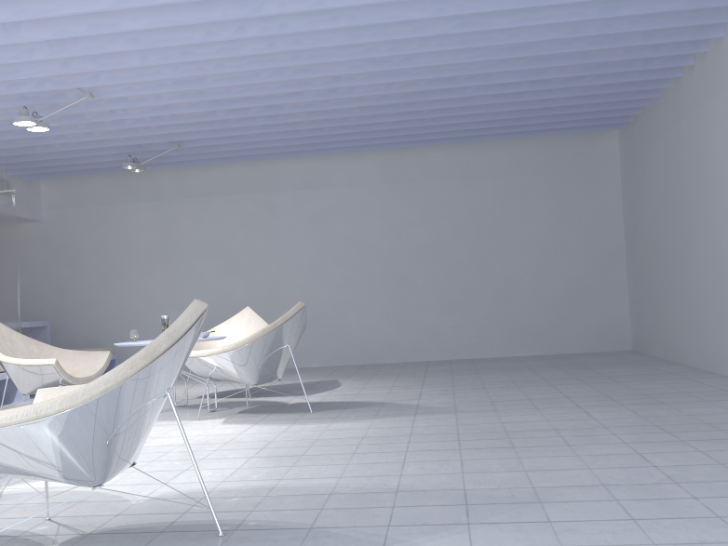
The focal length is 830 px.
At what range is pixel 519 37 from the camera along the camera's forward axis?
582 cm

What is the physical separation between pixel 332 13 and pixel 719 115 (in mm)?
3016

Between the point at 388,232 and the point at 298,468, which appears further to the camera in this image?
the point at 388,232

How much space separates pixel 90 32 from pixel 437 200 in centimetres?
542

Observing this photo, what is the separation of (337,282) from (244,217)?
1388mm

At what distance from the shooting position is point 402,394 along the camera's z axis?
20.7 feet

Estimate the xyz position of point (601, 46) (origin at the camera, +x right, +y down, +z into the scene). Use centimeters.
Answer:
(172, -164, 611)

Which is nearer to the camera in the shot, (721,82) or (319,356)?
(721,82)

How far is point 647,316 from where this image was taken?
28.5 feet

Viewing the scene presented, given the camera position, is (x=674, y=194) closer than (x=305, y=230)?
Yes

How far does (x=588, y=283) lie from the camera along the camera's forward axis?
377 inches

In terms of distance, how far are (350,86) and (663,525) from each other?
204 inches

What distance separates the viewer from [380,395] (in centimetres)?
632

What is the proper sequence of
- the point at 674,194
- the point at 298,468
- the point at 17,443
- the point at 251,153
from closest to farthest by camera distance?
the point at 17,443, the point at 298,468, the point at 674,194, the point at 251,153

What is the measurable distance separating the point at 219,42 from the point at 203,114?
1.86 m

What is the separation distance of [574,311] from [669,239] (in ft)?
6.77

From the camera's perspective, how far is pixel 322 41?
559 centimetres

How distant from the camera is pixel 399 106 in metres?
7.64

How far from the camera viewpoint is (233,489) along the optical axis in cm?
326

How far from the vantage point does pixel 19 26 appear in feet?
16.6

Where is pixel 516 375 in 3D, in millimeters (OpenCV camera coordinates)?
(1345, 908, 7326)

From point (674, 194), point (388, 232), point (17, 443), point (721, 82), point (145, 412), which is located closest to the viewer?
point (17, 443)

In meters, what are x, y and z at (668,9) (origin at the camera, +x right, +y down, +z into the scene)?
(1.94, -1.67, 5.38)
